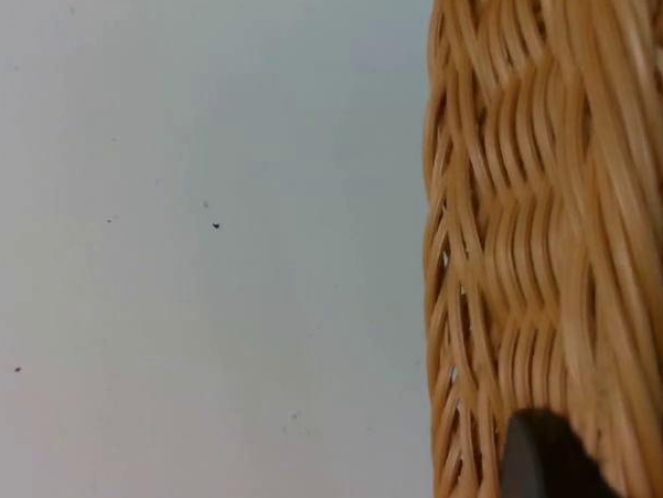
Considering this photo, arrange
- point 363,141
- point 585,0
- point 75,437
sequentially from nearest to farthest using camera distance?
1. point 585,0
2. point 75,437
3. point 363,141

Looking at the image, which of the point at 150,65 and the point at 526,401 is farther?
the point at 150,65

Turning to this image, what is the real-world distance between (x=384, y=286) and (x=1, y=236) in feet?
0.53

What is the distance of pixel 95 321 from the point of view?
257mm

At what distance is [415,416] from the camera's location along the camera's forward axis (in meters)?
0.30

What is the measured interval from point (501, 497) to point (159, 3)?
0.28 meters

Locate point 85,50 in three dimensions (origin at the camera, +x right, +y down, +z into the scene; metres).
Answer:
(-0.105, -0.085, 0.294)

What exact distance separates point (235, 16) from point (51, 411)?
0.20 metres

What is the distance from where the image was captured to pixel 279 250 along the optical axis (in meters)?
0.30

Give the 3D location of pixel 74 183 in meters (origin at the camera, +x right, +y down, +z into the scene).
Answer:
(-0.102, -0.026, 0.271)

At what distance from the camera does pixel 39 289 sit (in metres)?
0.25

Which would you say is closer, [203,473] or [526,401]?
[526,401]

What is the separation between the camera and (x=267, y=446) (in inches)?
10.68

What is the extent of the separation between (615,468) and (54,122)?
252 mm

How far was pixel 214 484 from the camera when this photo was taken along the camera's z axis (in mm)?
258

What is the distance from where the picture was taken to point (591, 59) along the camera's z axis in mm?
100

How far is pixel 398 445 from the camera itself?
0.971 ft

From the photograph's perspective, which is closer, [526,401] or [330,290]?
[526,401]

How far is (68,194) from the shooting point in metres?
0.27

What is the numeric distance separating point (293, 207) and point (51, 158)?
0.10 m

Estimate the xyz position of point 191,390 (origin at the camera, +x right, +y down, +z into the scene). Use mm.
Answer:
(-55, 55, 265)

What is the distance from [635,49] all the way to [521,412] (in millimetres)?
59

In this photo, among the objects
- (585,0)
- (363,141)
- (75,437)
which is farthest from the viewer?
(363,141)
